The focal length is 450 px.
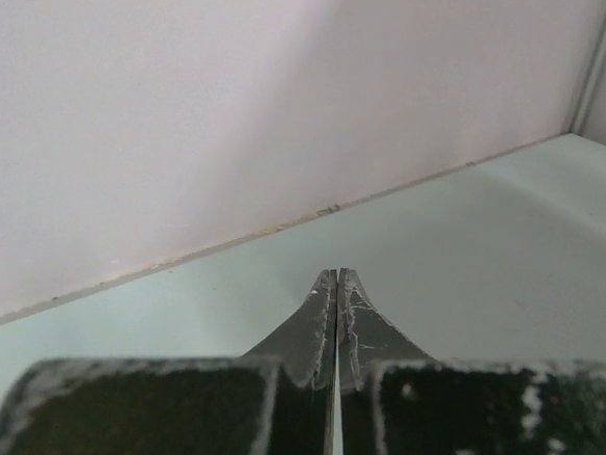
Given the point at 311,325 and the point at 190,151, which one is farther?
the point at 190,151

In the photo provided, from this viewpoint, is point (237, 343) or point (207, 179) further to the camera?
point (207, 179)

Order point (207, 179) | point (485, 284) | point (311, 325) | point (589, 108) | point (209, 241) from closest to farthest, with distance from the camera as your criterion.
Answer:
1. point (311, 325)
2. point (485, 284)
3. point (207, 179)
4. point (209, 241)
5. point (589, 108)

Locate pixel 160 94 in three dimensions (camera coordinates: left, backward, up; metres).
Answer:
(0.129, -0.419, 0.122)

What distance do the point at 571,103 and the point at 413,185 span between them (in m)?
0.40

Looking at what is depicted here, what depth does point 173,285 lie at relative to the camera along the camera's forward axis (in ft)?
1.50

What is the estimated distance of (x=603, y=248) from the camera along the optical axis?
0.49 m

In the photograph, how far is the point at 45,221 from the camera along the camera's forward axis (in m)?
0.42

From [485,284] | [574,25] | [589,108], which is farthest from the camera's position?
[589,108]

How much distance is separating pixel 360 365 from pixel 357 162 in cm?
52.6

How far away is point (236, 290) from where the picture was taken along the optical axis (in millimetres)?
451

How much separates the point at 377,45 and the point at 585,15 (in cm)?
44.2

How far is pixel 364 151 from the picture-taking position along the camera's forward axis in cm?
58.1

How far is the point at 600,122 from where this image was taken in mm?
781

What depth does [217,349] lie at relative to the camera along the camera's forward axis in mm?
390

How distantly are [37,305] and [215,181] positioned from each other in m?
0.21

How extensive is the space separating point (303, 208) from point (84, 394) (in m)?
0.54

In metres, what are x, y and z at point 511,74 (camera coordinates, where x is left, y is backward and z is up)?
(-0.323, -0.661, 0.238)

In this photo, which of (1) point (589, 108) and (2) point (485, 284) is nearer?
(2) point (485, 284)

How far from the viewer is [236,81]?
449 millimetres

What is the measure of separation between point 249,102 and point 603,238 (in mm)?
442

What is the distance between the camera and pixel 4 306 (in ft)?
1.45

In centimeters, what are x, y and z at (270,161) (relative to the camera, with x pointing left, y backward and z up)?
(3.6, -51.3, 7.5)
